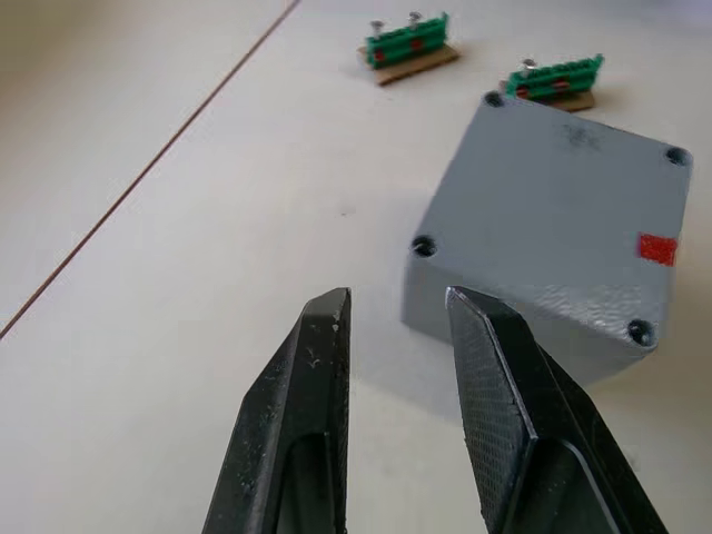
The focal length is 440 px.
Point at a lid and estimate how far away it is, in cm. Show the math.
Position in the image: (561, 178)
Edges: (448, 170), (674, 254)
Apparent span = sqrt((674 - 448)^2 + (254 - 170)^2) = 241 px
Physical span ≈ 7.2 cm
Distance from the camera = focal length * physical span / apparent span = 440 * 7.2 / 241 = 13.1 cm
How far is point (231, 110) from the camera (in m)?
0.24
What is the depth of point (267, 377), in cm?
7.0
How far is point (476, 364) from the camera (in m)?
0.08
